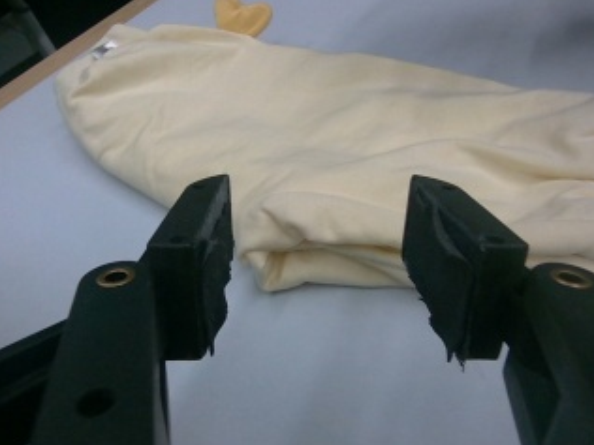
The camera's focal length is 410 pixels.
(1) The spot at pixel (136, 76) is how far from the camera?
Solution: 28.4 centimeters.
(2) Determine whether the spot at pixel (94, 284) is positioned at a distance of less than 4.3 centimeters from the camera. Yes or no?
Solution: No.
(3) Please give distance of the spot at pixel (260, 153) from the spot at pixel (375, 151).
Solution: 6.0 centimeters.
